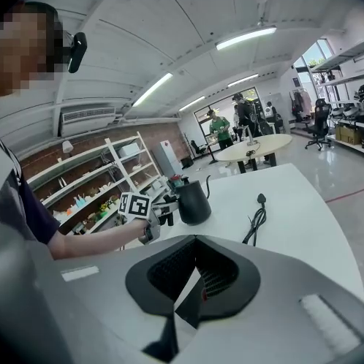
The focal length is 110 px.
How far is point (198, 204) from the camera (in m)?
0.42
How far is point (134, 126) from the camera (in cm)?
349.2
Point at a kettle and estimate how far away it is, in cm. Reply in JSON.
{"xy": [194, 201], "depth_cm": 41.2}
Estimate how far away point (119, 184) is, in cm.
264.8
